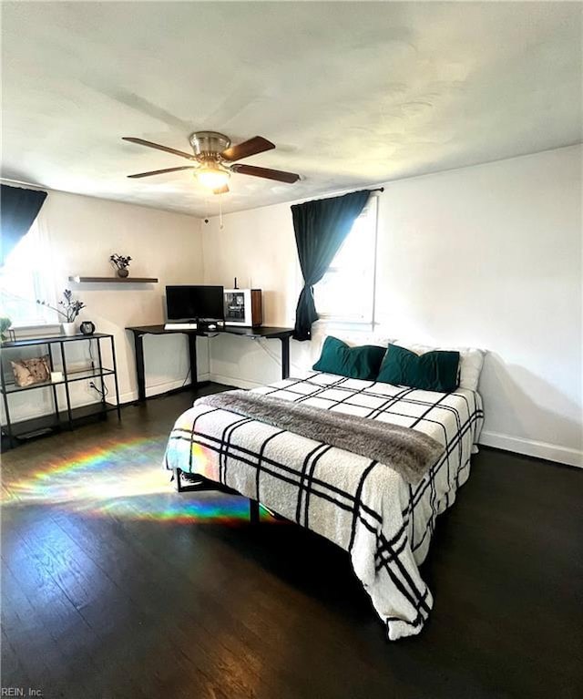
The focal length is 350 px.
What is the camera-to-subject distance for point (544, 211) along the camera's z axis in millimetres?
2672

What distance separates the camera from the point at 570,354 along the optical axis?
2.68 meters

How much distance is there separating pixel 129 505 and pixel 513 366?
3.12 meters

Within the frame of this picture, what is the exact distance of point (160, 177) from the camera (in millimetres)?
3117

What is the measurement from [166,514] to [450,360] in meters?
2.41

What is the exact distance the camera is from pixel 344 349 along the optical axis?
3.38m

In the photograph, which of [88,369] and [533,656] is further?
[88,369]

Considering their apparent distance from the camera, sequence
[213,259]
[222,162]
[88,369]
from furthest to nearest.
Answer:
[213,259] → [88,369] → [222,162]

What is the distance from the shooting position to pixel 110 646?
1376 mm

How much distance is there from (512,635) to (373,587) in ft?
1.91

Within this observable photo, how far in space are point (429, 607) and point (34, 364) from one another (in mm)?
3722

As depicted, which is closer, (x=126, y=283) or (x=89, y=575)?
(x=89, y=575)

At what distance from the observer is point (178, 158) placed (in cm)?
267

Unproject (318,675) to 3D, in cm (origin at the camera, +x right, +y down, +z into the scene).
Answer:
(10, 118, 126)

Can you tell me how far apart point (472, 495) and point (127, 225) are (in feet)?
14.5

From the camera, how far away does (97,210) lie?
3.88 meters

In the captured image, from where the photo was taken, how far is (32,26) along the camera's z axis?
52.4 inches

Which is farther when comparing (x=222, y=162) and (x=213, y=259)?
(x=213, y=259)

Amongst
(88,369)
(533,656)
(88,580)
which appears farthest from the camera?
(88,369)

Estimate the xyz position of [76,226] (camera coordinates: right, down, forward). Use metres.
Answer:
(-2.29, -1.32, 3.73)

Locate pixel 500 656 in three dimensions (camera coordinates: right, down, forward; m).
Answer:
(0.80, 1.17, 1.33)

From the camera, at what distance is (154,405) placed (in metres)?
4.21

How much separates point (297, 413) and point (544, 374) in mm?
2105
